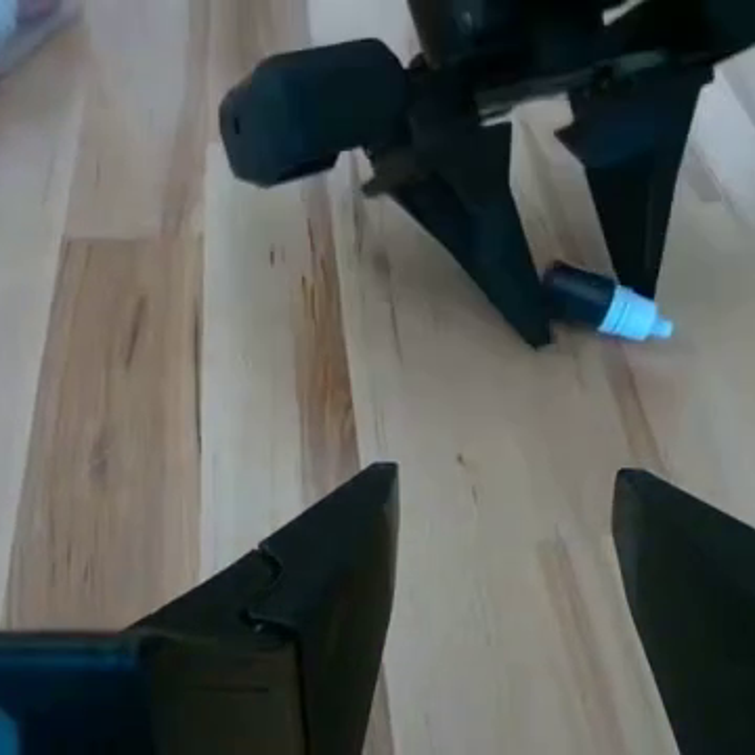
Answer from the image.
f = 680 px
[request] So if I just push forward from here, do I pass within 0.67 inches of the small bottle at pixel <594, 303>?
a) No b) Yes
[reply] a
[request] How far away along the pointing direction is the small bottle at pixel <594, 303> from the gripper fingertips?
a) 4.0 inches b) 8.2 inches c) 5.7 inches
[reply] c
